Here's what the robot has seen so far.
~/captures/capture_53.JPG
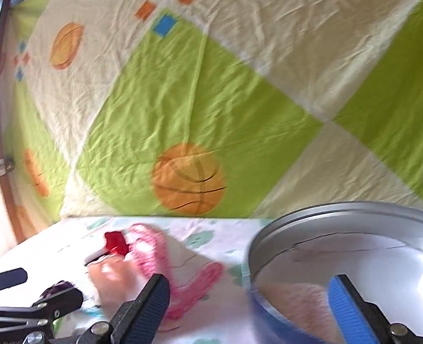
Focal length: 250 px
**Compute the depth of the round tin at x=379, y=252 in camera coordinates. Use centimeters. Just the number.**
27.0

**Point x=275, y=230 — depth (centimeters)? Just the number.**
28.8

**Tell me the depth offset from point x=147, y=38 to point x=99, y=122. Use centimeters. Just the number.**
8.1

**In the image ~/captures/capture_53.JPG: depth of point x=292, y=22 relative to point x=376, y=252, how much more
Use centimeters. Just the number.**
5.7

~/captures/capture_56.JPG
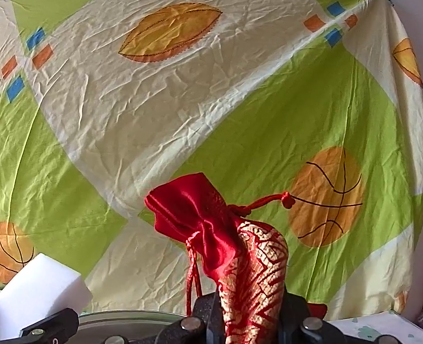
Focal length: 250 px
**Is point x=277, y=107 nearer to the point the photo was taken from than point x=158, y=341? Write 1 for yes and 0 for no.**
0

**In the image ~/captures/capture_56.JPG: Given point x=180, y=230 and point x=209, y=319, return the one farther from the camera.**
point x=180, y=230

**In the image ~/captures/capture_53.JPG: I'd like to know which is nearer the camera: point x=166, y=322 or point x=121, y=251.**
point x=166, y=322

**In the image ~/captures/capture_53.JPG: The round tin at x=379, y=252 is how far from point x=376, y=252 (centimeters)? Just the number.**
0.5

